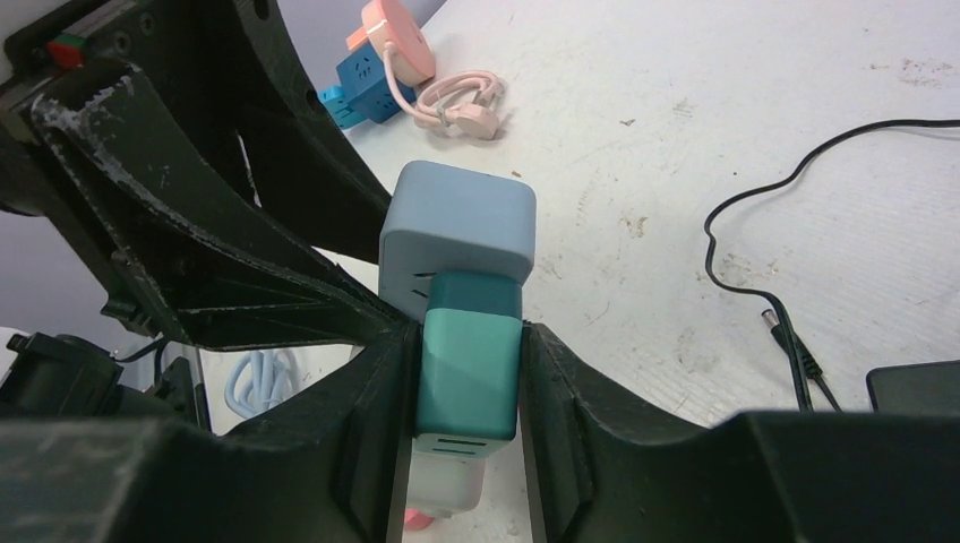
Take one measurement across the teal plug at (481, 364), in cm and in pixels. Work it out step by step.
Physical size ≈ 2.5 cm
Edge pixels: (421, 361), (517, 367)
Size in pixels = √((517 − 421)² + (367 − 361)²) = 96 px
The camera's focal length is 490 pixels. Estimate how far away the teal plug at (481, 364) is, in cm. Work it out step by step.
Distance = focal length × physical size / size in pixels = 490 × 2.5 / 96 = 12.8 cm
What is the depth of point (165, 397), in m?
0.497
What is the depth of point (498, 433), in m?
0.121
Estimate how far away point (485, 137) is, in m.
0.439
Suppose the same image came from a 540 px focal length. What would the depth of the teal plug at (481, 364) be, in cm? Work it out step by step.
Distance = focal length × physical size / size in pixels = 540 × 2.5 / 96 = 14.1 cm
